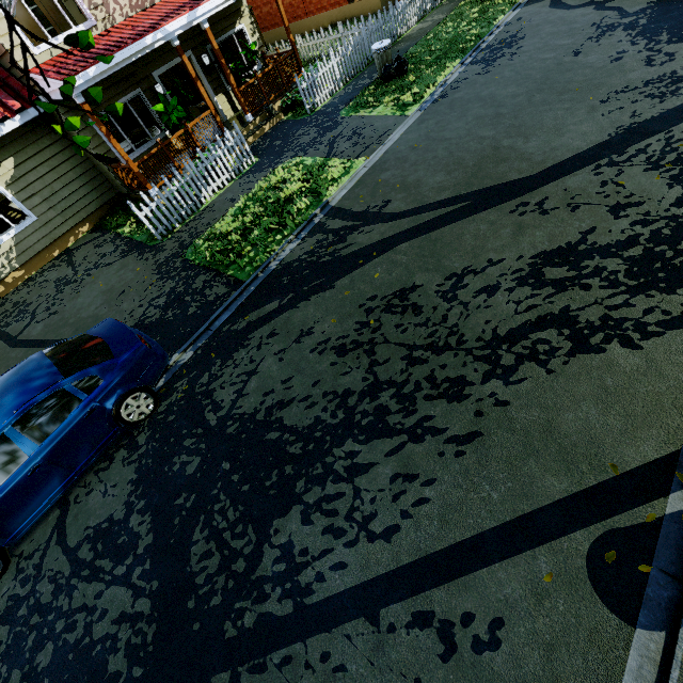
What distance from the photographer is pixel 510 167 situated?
21.6 feet

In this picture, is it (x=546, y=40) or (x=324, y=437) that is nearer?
(x=324, y=437)

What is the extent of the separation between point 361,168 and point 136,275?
638 centimetres

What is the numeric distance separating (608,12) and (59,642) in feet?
56.7

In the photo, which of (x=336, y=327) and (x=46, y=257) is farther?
(x=46, y=257)

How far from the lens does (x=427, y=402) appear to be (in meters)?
4.25

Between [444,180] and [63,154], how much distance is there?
38.7 ft

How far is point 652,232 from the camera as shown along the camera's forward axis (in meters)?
4.69

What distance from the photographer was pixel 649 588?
8.94ft

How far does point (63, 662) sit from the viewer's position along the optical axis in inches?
149

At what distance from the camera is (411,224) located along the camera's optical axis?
6527mm

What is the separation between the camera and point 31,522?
482 centimetres

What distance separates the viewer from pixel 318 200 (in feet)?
27.3

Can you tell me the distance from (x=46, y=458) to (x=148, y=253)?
626cm

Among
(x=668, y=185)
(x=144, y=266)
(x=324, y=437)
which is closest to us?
(x=324, y=437)

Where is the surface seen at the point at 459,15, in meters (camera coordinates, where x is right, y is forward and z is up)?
(4.59, 13.30, 12.69)

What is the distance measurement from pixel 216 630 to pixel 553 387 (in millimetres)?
4432

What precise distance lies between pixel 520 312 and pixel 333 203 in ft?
17.0

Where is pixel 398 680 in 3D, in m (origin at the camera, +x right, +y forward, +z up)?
(0.48, 2.85, -2.83)

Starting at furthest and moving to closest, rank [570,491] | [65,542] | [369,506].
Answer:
[65,542], [369,506], [570,491]

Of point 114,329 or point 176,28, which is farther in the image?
point 176,28

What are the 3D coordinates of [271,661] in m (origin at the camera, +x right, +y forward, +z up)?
(-0.66, 3.20, -3.00)

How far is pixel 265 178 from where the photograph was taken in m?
9.53
